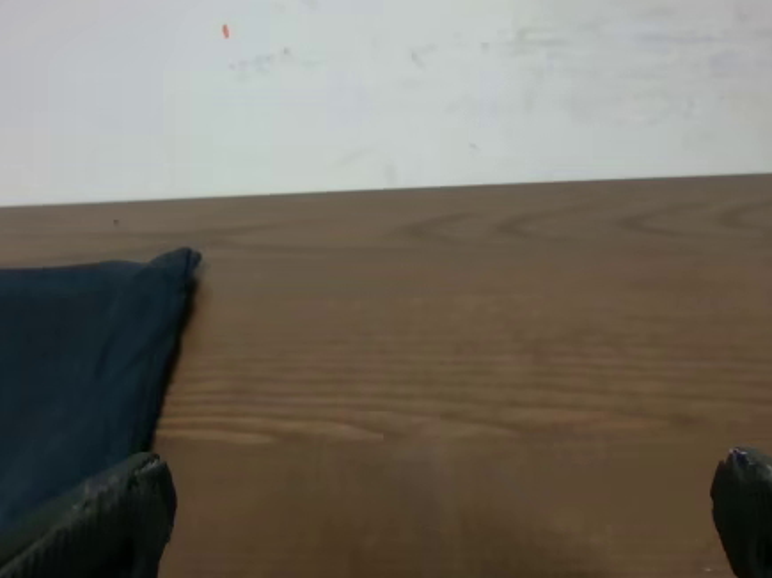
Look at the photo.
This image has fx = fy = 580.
Fingertips to the cloth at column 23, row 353, what's the distance in metres?
Answer: 0.393
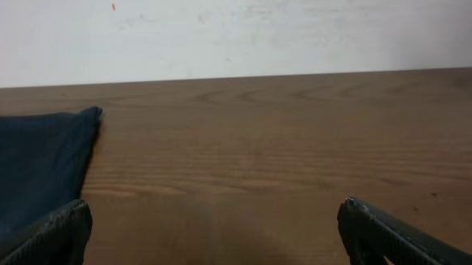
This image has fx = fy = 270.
Fingertips to the cloth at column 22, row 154, what's the distance in metres?
Answer: 0.392
